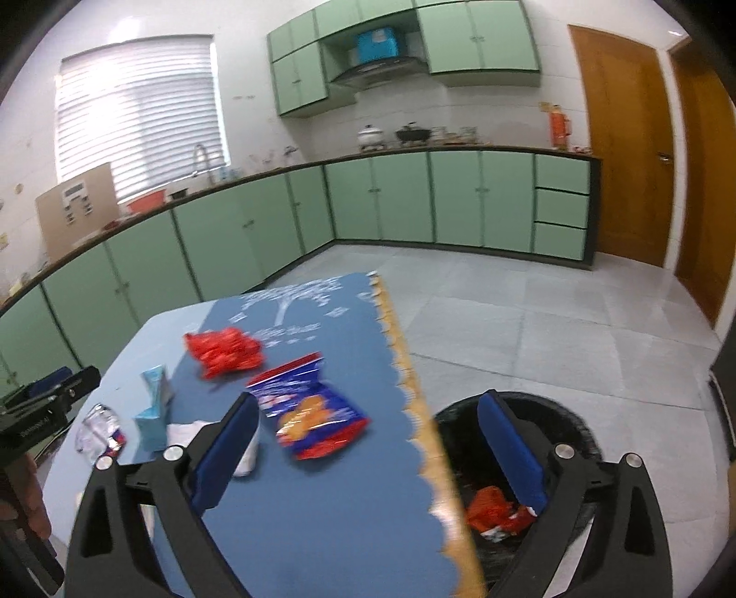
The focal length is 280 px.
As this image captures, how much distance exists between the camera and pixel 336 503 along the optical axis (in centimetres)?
18.5

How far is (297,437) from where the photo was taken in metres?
0.216

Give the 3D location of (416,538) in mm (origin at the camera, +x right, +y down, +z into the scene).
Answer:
(34, 160, 151)

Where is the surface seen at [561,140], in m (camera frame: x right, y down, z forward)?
(1.278, -1.145, 1.281)

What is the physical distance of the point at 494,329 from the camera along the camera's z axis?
1171mm

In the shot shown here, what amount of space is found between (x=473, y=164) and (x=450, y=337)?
1.225 m

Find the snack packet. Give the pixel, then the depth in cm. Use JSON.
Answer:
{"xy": [313, 410], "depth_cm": 24.2}

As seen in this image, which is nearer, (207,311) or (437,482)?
(437,482)

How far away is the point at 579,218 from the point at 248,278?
7.397ft

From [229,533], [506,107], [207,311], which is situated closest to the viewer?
[229,533]

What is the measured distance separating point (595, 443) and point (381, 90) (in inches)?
113.79

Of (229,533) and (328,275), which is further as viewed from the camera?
(328,275)

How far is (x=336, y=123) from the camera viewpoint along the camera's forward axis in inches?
96.22

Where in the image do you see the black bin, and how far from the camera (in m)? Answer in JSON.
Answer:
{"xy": [580, 428], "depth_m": 0.379}

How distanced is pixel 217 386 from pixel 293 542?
232 mm

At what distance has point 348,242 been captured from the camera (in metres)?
2.497

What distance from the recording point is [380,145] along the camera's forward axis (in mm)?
2114

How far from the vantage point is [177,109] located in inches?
53.89

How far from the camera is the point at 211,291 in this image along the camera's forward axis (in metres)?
1.566
